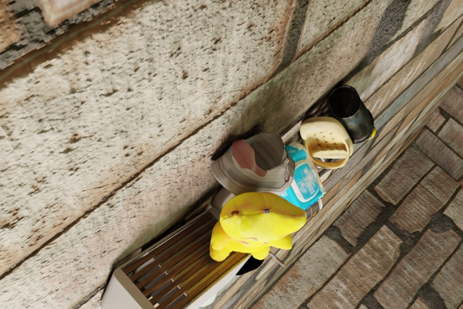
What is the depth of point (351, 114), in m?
1.025
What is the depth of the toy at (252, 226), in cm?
76.7
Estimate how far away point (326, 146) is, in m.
1.013
